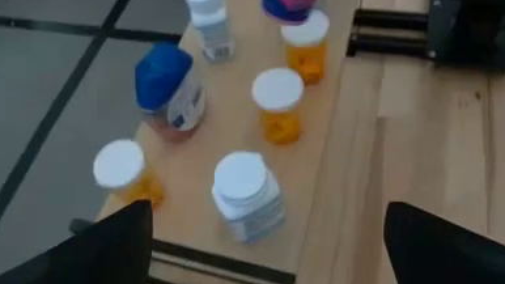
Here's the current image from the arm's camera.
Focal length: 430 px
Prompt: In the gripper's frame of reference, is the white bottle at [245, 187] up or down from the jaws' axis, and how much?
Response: 7cm down.

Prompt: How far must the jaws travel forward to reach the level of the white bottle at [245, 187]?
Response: Approximately 18cm.

